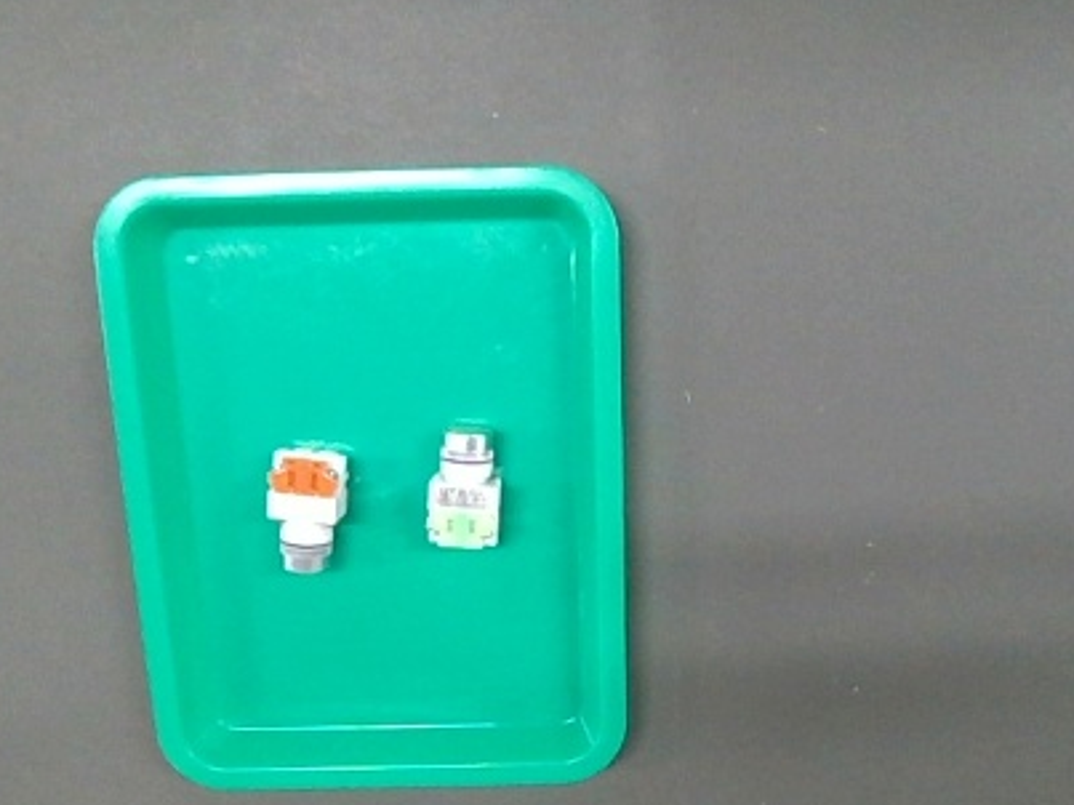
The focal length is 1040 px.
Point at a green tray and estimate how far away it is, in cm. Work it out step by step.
Pixel: (358, 313)
Endpoints: (355, 174), (371, 784)
Size in pixels = √((371 - 355)² + (784 - 174)²) = 610 px
Real size ≈ 33.0 cm
Depth = focal length × real size / size in pixels = 1040 × 33.0 / 610 = 56.3 cm
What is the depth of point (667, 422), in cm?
56.4
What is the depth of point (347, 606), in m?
0.588
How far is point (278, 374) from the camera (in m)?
0.557
